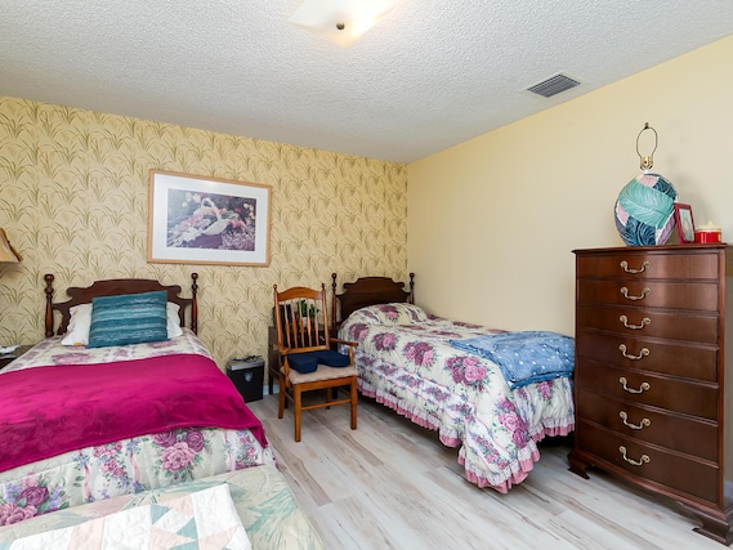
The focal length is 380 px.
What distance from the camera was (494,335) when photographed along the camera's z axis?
298 cm

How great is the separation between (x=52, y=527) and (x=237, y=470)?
62 centimetres

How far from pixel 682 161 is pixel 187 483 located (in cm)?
319

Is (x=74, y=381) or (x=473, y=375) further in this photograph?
(x=473, y=375)

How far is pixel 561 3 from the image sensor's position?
194 cm

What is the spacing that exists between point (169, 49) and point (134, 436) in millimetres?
2144

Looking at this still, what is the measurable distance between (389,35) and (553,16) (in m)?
0.85

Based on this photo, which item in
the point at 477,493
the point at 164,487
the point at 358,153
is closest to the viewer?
the point at 164,487

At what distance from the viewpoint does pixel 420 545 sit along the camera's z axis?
178 centimetres

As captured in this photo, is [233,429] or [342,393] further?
[342,393]

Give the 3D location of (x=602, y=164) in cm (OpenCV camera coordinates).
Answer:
(171, -80, 284)

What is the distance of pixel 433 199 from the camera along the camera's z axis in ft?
14.3

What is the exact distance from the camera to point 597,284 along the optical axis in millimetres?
2350

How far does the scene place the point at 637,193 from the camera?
222 centimetres

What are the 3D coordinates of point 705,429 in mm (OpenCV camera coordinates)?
(1612, 737, 1886)

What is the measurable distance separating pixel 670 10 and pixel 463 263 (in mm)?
2392

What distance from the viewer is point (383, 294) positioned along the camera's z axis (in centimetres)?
440

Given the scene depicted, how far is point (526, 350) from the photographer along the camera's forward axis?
2.50 m

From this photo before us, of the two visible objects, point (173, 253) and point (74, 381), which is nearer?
point (74, 381)

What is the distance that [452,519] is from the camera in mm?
1975

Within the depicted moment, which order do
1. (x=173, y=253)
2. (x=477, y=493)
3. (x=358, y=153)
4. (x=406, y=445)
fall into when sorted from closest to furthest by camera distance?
(x=477, y=493), (x=406, y=445), (x=173, y=253), (x=358, y=153)

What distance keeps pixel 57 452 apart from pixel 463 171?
12.5ft

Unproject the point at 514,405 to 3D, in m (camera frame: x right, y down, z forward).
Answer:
(0.86, 0.76, 2.27)
